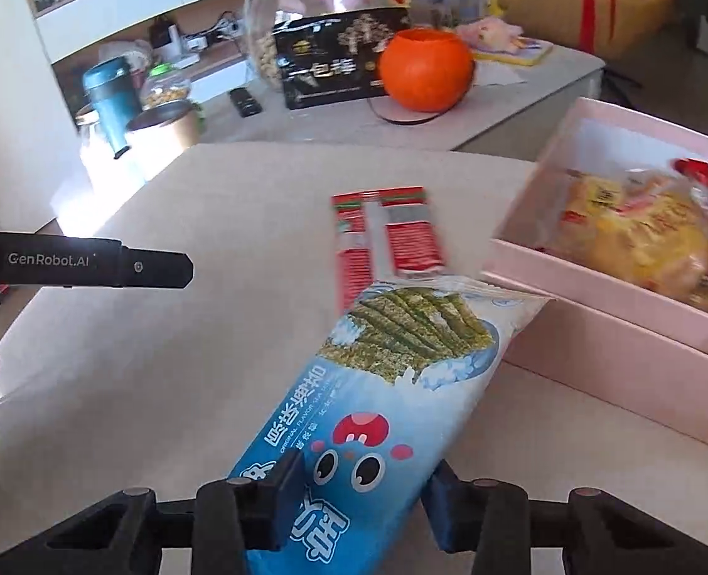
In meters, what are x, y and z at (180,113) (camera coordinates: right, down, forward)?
(-0.200, -0.208, 0.494)

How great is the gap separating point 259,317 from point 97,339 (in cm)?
10.9

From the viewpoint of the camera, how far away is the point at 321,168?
365 mm

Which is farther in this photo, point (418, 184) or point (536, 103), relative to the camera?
point (536, 103)

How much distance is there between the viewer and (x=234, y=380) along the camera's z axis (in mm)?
224

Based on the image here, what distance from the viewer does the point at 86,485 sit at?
0.186m

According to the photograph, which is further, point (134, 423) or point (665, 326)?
point (134, 423)

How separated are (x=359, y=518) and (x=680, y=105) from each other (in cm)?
246.9

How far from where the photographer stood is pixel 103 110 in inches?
20.11

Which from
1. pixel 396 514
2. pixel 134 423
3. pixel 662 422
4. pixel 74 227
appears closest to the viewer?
pixel 396 514

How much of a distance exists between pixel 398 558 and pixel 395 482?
0.205ft

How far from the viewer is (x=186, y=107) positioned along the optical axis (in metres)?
0.507

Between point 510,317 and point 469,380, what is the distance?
0.081 ft

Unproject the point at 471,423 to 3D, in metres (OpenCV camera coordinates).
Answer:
(0.050, 0.057, 0.189)

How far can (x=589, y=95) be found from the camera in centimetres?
93.2

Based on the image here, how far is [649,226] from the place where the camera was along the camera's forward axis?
0.599 feet

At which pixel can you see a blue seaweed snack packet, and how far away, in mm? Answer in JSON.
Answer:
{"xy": [392, 386], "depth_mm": 131}

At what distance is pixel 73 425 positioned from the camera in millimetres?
214

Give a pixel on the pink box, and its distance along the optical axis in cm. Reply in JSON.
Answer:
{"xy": [668, 367], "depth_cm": 15.2}
